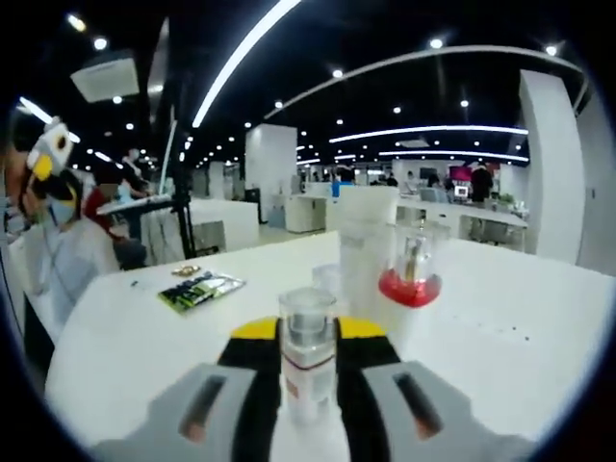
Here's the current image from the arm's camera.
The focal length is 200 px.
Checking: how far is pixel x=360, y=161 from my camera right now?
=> About 5.47m.
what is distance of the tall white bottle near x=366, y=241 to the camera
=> The camera is 0.15m from the tall white bottle near x=366, y=241.
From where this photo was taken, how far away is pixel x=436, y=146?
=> Its depth is about 4.74m.
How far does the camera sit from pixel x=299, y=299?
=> Around 0.10m.
